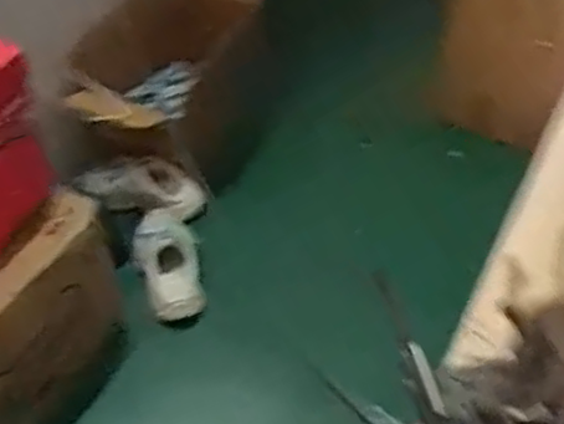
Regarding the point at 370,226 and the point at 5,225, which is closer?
the point at 5,225

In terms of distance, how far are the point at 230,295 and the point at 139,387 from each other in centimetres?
23.4

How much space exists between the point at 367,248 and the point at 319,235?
3.58 inches

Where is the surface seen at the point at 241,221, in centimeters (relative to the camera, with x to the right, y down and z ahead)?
(-7.9, 1.9, 159.9)

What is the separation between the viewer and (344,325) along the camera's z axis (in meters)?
1.55

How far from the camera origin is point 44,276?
3.948 ft

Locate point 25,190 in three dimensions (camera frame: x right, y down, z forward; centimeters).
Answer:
(-39.3, -3.2, 124.6)

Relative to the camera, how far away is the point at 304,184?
5.212ft

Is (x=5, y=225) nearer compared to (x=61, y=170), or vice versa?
(x=5, y=225)

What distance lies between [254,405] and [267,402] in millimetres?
26

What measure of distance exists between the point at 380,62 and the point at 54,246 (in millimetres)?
881

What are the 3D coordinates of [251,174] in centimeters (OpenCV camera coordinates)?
(-6.1, -7.5, 164.1)

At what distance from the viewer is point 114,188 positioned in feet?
5.49

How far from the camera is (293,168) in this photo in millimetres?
1605

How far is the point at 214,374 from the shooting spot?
5.053 feet

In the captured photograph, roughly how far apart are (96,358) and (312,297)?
1.391 feet

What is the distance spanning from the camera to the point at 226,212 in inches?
63.75

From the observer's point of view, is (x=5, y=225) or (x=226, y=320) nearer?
(x=5, y=225)

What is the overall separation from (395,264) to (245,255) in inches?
11.15

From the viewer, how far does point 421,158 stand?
1559 mm

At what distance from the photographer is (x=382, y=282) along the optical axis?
5.070 feet
